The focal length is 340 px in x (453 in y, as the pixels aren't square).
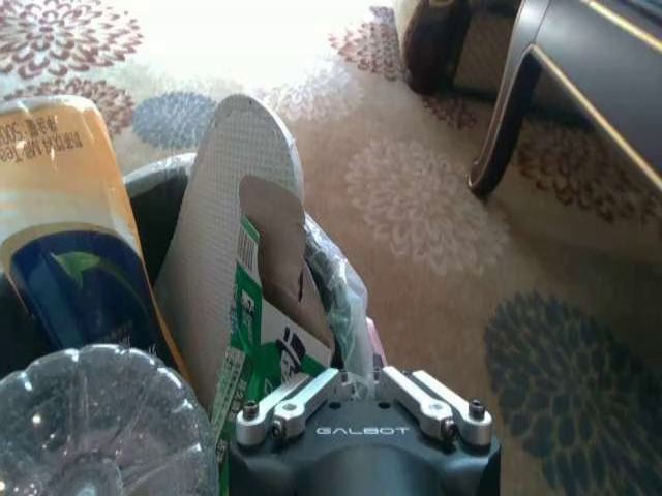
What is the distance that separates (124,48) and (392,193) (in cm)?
98.2

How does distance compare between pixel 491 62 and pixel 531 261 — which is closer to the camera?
pixel 531 261

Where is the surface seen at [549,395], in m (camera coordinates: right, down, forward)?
(0.386, 0.190, 0.601)

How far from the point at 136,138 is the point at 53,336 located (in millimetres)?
802

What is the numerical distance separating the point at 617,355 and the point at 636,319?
134 millimetres

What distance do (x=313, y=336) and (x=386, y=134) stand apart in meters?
0.96

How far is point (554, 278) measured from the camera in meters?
0.79

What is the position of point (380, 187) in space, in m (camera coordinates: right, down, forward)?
(0.119, -0.133, 0.892)

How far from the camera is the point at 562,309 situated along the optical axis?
28.87 inches

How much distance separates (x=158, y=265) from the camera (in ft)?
0.85

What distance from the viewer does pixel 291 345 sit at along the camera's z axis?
17.8cm

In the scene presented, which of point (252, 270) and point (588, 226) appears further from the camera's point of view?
point (588, 226)

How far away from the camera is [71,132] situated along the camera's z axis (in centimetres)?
17.9

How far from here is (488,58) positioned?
4.000 ft

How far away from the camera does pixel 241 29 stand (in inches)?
54.48

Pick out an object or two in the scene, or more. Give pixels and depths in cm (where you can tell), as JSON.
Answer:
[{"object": "yellow-orange packet", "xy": [62, 228], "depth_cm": 17.6}, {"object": "green carton", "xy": [264, 331], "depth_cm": 18.5}, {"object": "clear bottle", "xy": [93, 424]}]

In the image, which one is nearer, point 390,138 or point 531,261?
point 531,261

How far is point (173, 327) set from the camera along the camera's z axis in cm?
24.0
